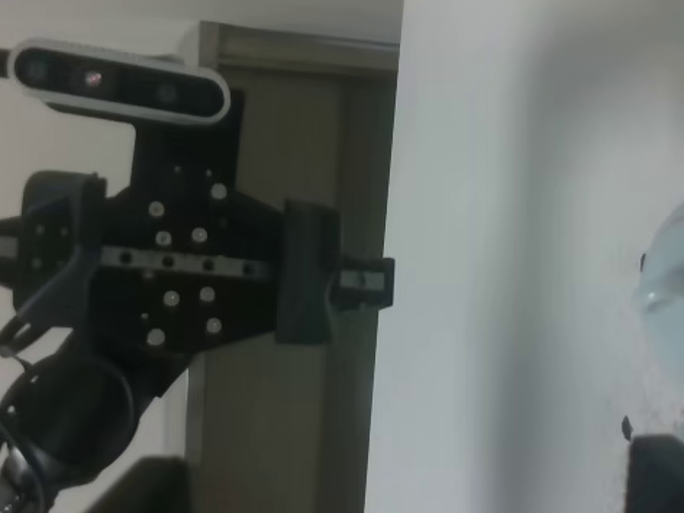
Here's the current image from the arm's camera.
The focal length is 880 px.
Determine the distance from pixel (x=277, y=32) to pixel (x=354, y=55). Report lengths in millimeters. approx. 96 mm
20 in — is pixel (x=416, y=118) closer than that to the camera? no
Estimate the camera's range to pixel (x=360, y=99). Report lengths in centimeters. approx. 117.2 cm
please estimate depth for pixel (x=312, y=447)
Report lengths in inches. approx. 46.4 in
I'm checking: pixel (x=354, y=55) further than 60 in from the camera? no
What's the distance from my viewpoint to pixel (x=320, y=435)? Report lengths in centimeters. approx. 117.7 cm
